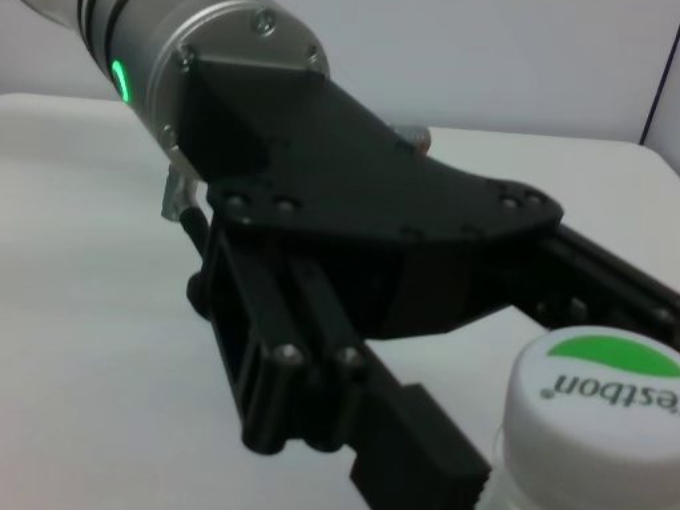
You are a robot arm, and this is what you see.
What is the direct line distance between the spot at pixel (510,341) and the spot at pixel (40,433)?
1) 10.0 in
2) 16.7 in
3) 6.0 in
1

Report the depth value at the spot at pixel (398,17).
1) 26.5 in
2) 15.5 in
1

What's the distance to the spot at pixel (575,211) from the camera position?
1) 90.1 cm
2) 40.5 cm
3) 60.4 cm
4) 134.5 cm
3

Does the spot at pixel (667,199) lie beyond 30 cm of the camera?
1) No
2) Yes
2

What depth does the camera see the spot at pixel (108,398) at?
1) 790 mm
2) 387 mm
2

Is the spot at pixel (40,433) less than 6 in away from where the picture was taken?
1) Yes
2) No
2

